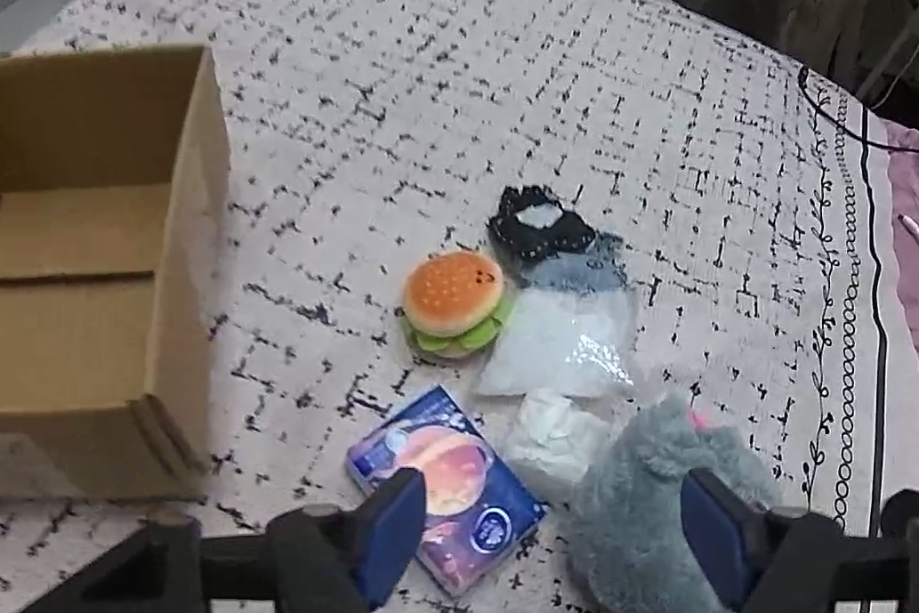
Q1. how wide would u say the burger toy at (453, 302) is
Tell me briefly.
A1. Roughly 50 mm.

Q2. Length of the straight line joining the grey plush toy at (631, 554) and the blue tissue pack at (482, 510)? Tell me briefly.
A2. Just about 63 mm.

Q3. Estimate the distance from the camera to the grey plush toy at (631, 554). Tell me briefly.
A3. Approximately 237 mm.

